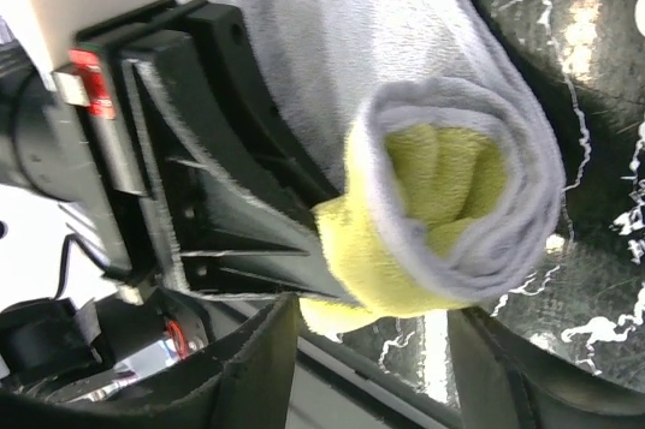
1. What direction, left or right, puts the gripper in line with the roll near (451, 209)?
right
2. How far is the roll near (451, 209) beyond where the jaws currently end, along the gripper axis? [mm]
15 millimetres
